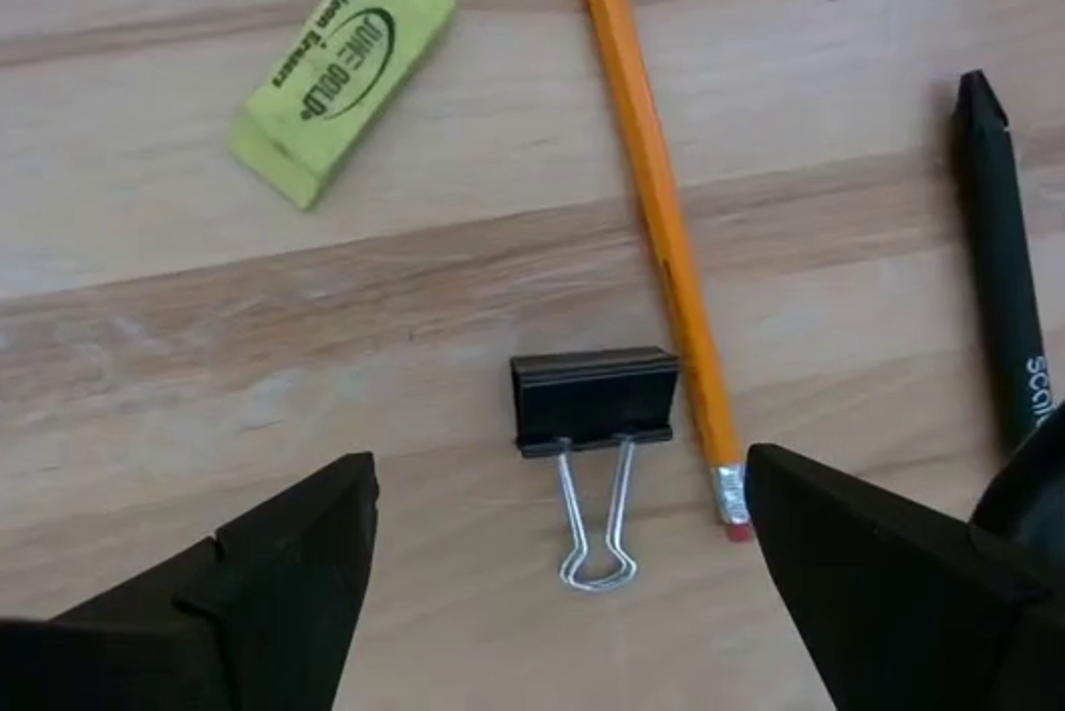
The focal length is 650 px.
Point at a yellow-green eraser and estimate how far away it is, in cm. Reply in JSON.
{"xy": [343, 91], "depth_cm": 12.0}
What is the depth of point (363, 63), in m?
0.120
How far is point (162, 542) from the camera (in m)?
0.134
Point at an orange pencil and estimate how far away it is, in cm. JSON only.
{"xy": [665, 228], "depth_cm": 13.0}
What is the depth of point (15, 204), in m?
0.120
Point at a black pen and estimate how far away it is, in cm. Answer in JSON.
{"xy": [997, 250], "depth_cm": 13.8}
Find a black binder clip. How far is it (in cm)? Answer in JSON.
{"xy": [594, 407], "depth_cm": 12.8}
